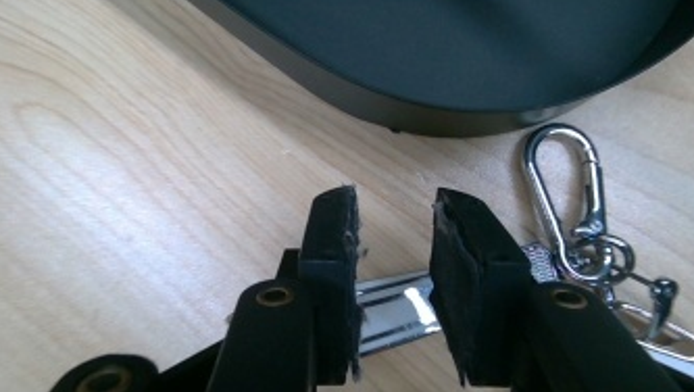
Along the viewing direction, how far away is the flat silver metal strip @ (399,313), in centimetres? 10.8
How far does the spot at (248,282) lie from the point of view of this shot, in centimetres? 13.3
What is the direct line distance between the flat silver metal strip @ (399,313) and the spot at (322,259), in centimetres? 4.2
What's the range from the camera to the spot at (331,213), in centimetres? 8.8
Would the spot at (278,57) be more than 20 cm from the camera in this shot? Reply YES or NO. NO
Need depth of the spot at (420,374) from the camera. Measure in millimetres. 130
